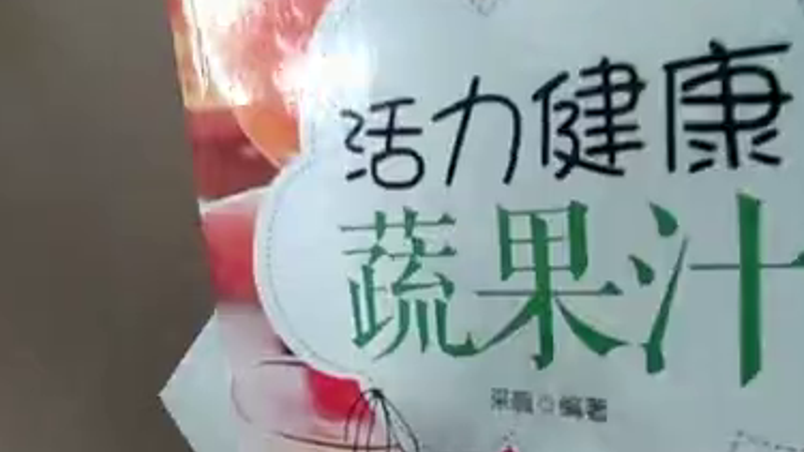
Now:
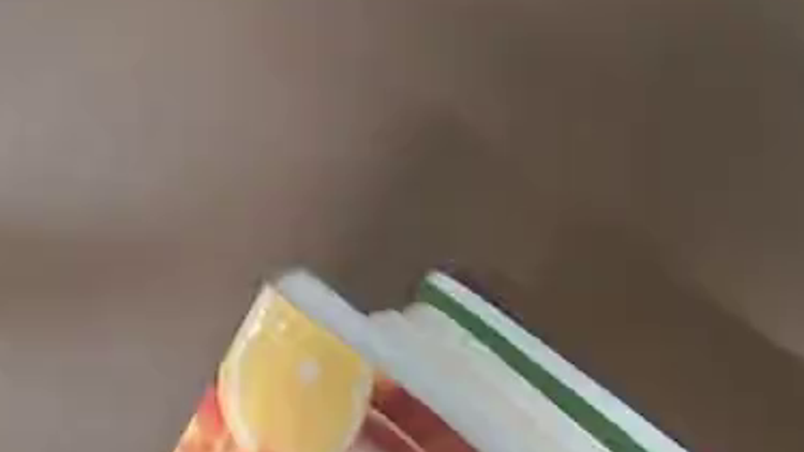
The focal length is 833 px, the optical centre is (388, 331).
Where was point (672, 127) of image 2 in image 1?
out of view
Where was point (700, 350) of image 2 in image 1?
out of view
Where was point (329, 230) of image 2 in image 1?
out of view
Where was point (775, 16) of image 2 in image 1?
out of view
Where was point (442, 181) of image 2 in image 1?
out of view
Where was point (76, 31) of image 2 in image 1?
out of view
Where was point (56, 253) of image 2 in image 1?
out of view
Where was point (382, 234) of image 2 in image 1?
out of view
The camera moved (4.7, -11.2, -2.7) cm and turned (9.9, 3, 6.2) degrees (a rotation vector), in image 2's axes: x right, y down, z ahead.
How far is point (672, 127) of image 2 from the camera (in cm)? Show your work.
Match in image 1: out of view, so can't triangulate
Estimated depth: about 16.8 cm
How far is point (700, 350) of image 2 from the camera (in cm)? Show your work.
Match in image 1: out of view, so can't triangulate
Estimated depth: about 17.2 cm
